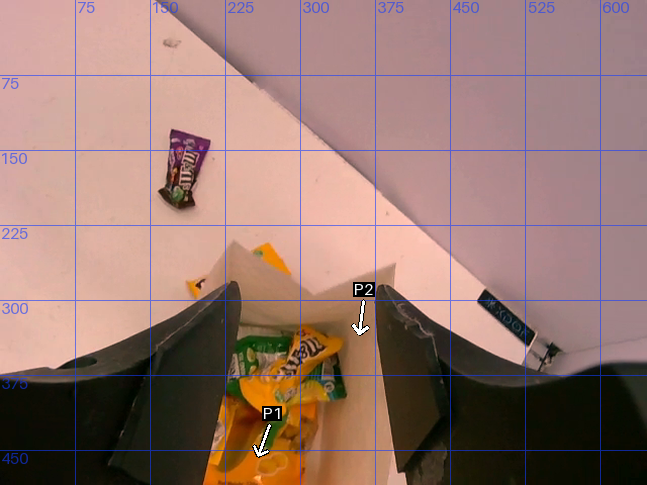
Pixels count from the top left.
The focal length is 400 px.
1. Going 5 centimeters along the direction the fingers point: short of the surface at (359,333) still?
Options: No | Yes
Yes
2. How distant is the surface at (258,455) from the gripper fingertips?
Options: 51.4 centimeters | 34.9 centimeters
34.9 centimeters
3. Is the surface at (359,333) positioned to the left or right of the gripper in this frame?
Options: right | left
right
